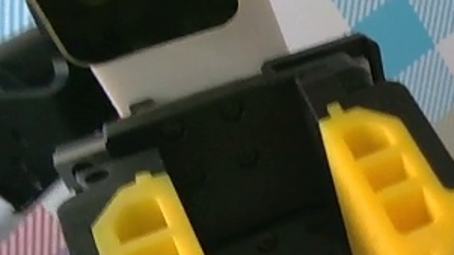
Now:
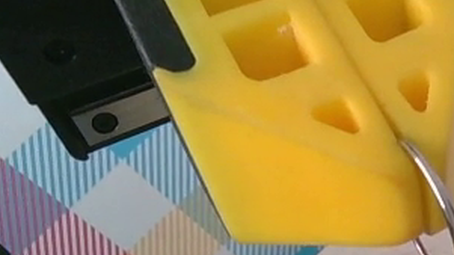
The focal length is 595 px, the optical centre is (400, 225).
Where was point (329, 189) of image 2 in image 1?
moved
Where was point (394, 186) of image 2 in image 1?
moved
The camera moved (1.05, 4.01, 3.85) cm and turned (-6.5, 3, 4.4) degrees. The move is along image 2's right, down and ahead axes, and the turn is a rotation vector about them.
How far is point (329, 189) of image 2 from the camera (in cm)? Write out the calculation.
Match in image 1: it moved, so can't triangulate
Depth: about 8.2 cm
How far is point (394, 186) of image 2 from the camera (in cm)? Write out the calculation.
Match in image 1: it moved, so can't triangulate
Depth: about 7.8 cm
